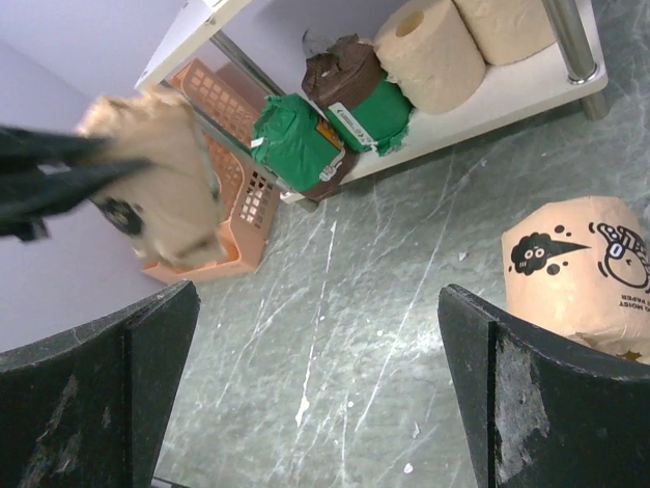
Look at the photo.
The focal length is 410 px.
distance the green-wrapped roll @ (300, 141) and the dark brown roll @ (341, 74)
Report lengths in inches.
about 4.1 inches

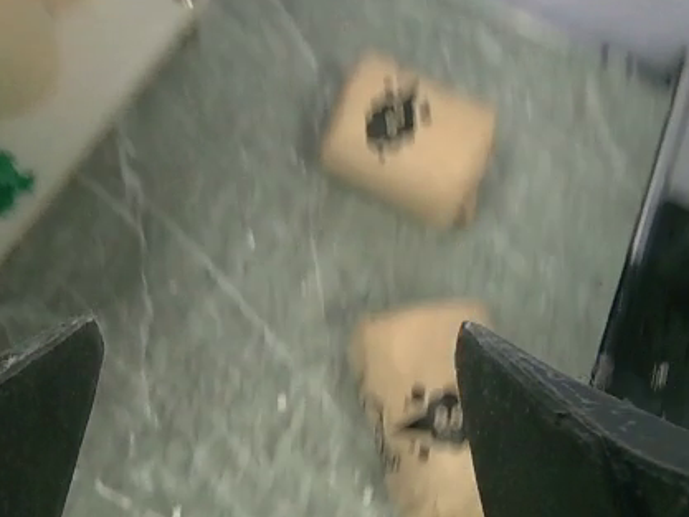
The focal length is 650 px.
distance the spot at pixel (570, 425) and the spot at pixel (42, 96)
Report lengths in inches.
about 20.2 inches

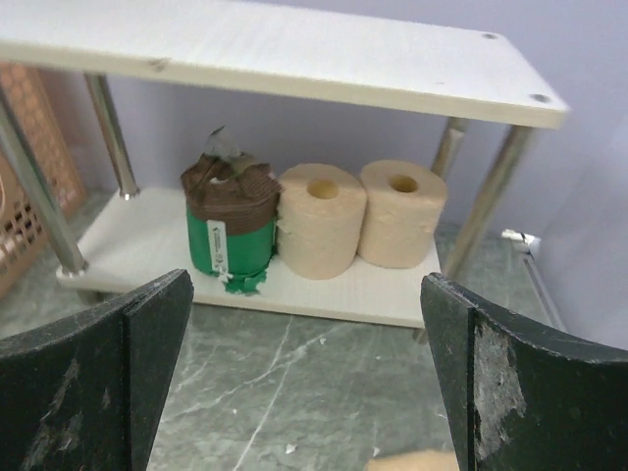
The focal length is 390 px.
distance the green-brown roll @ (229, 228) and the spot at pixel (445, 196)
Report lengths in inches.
about 10.7 inches

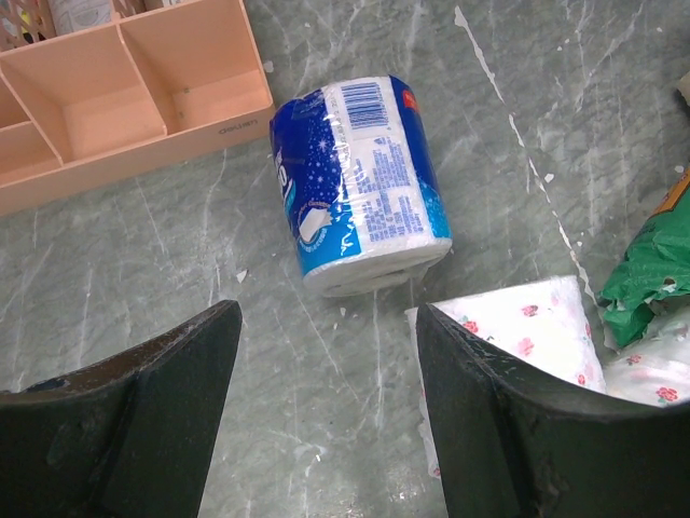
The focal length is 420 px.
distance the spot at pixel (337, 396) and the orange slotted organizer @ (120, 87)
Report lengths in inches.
about 11.7 inches

